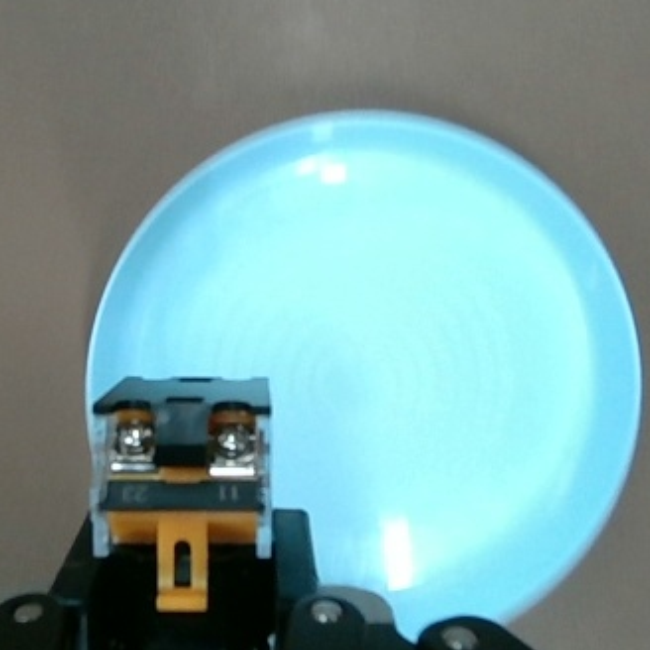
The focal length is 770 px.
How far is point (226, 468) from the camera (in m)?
0.127
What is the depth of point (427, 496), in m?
0.275
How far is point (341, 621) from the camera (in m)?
0.115
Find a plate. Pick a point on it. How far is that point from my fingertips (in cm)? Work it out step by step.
Where the fingertips would meet: at (195, 580), depth ≈ 16.4 cm
Plate: at (429, 310), depth ≈ 26.9 cm
Ahead = object depth - fingertip depth = 26.9 - 16.4 = 10.5 cm
Right of the fingertips ≈ 7.5 cm
Down from the fingertips ≈ -5.5 cm
Straight-line distance = √(ahead² + right² + down²) = √(10.5² + 7.5² + (-5.5)²) = 14.0 cm
